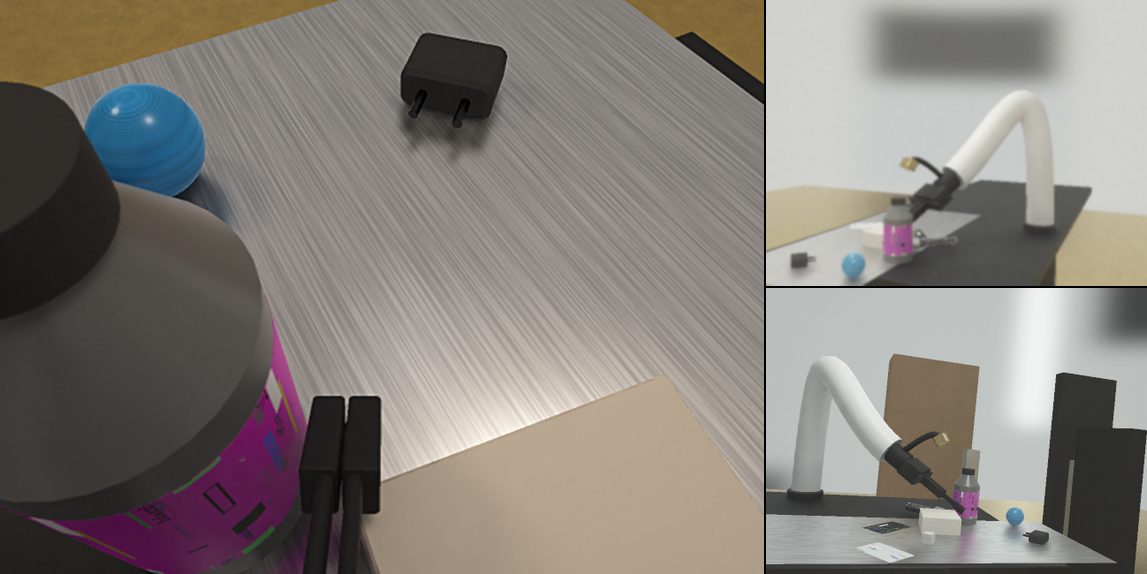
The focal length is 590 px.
As the crow flies, the ball at x=146, y=138 to the plug at x=453, y=77 is 124 mm.
The actual distance between the spot at pixel x=214, y=153 and the bottle at x=135, y=362 is close to 181 mm.
Between the bottle at x=135, y=362 and the spot at pixel x=83, y=33, the lens is nearest to the bottle at x=135, y=362.
From the viewpoint of this photo, the spot at pixel x=71, y=46 is 1503 mm away.
The range from the camera to the spot at pixel x=58, y=334 is 78 mm.
The front-to-back separation from the ball at x=146, y=138 back to the spot at pixel x=696, y=77 is 71 mm.
